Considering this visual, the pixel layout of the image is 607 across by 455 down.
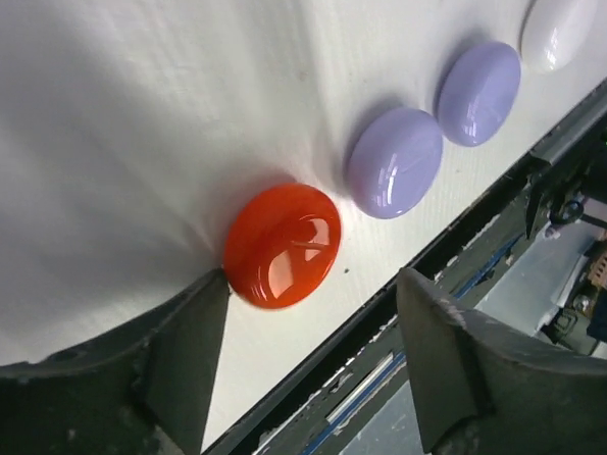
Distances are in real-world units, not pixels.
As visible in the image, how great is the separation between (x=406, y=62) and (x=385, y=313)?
0.167 meters

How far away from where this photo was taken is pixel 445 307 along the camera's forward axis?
0.328 ft

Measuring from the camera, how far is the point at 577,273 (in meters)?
0.714

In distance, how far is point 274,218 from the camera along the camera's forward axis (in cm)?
13.2

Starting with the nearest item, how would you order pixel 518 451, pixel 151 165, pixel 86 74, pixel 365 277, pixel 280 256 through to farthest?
1. pixel 518 451
2. pixel 86 74
3. pixel 151 165
4. pixel 280 256
5. pixel 365 277

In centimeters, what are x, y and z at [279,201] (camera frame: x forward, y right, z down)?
(13.4, -0.8, -0.9)

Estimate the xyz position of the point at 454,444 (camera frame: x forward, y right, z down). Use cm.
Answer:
(8.5, 3.3, 4.7)

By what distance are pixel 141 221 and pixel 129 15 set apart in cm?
5.4

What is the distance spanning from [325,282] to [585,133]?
1.025 ft

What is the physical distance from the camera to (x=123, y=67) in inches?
3.68

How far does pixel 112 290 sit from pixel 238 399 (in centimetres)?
10.7

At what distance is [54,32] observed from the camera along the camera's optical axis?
8.2 cm

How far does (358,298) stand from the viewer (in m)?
0.230

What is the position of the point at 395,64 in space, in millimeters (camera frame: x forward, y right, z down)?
(152, 36, -63)

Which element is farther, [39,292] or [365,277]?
[365,277]

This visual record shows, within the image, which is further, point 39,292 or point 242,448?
point 242,448

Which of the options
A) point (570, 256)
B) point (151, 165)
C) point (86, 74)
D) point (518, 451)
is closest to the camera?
point (518, 451)

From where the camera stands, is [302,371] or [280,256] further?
[302,371]

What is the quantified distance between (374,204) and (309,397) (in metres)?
0.149

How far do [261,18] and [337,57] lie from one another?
33 mm

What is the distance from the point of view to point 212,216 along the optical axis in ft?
0.435

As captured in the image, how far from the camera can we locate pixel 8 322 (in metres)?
0.107

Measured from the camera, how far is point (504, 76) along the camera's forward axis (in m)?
0.177
